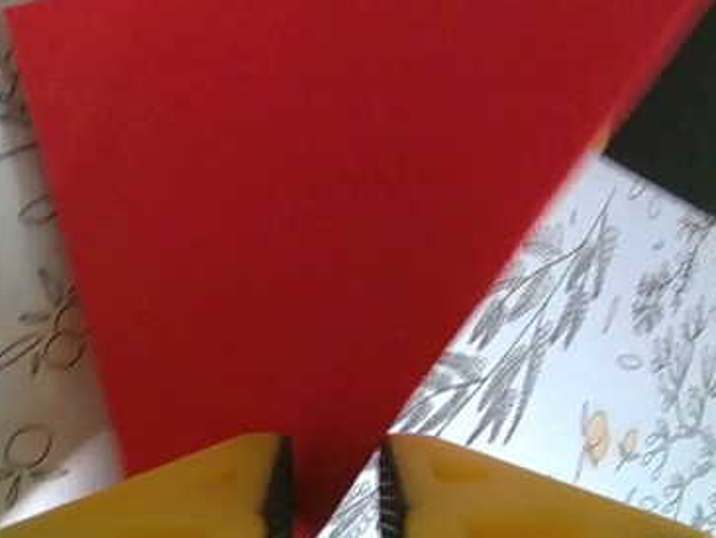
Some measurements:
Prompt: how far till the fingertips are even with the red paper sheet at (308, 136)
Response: ~0.014 metres

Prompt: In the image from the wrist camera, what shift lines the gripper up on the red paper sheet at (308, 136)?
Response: Left: 0.003 metres and up: 0.038 metres

